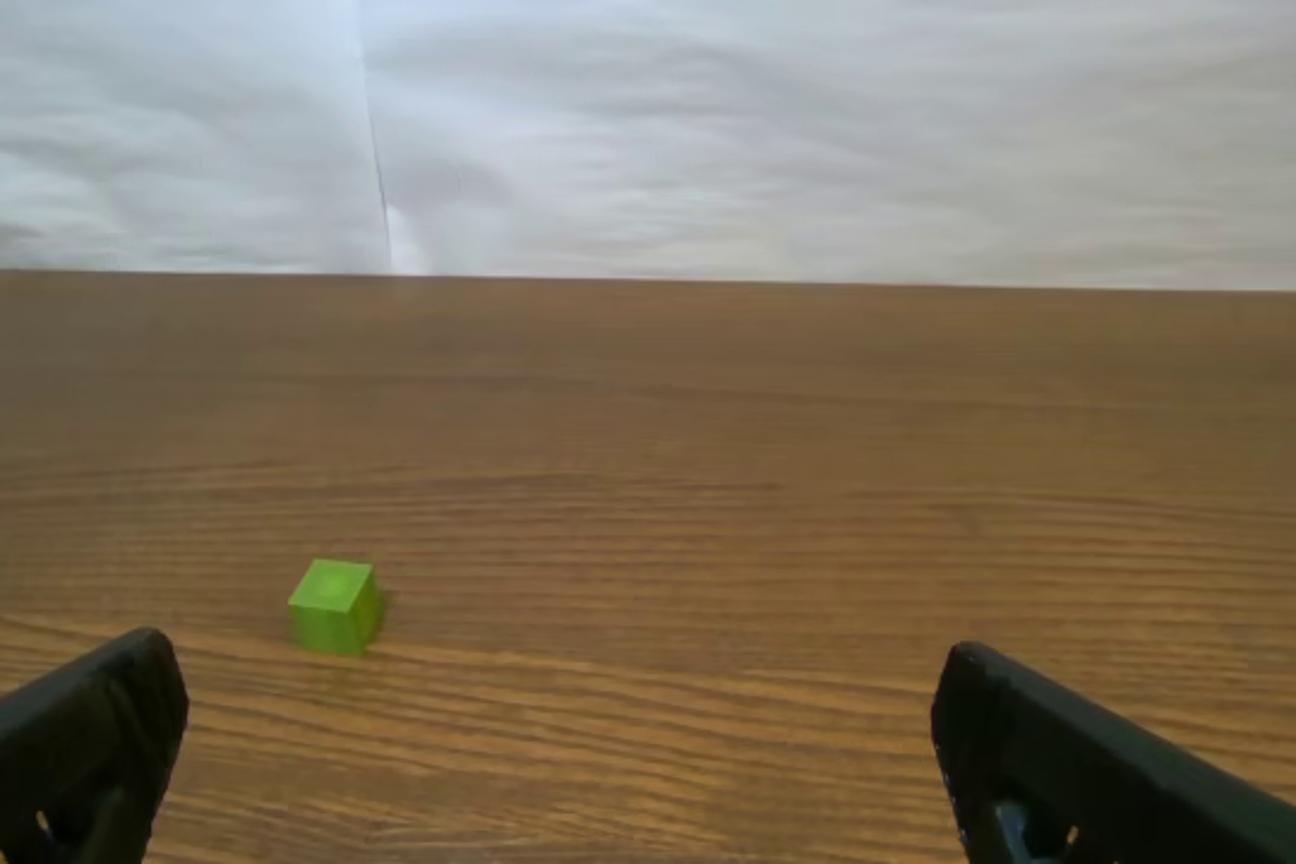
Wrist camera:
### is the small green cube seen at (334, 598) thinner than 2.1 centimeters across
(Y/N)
N

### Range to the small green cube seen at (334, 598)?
316 millimeters

